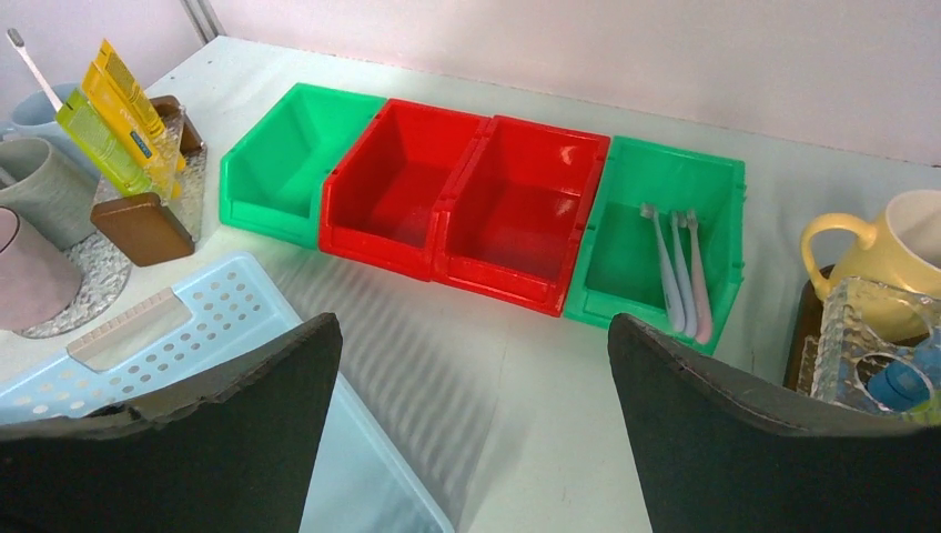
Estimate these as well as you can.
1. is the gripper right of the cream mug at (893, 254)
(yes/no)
No.
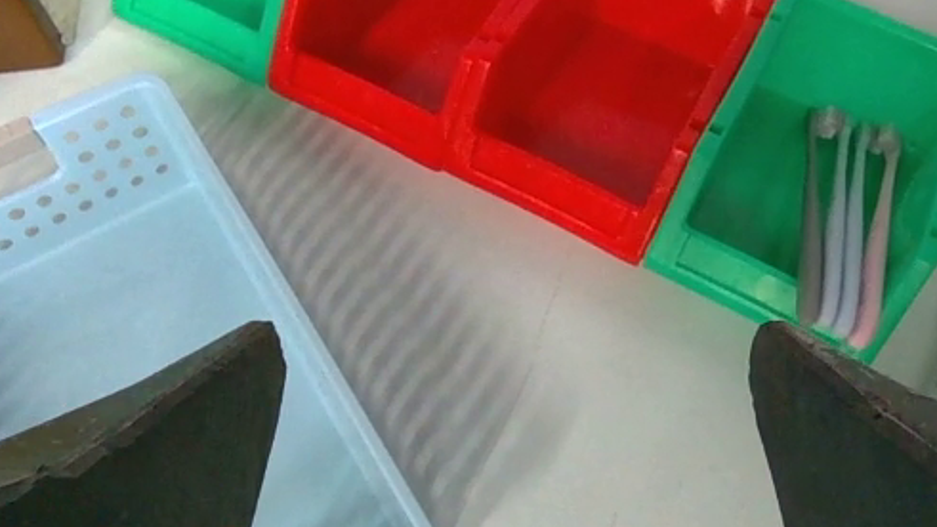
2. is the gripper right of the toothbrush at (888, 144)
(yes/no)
No.
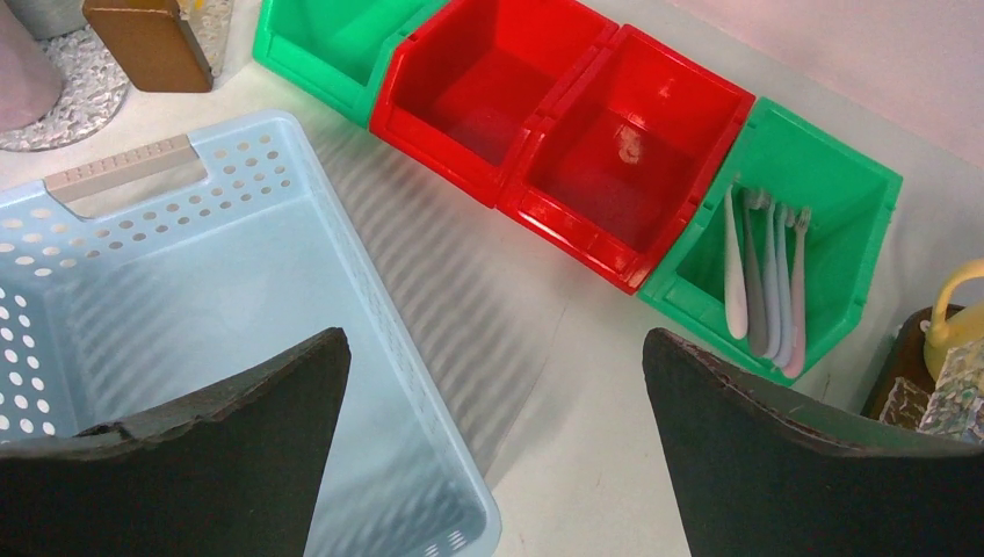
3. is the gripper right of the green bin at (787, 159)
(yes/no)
No.
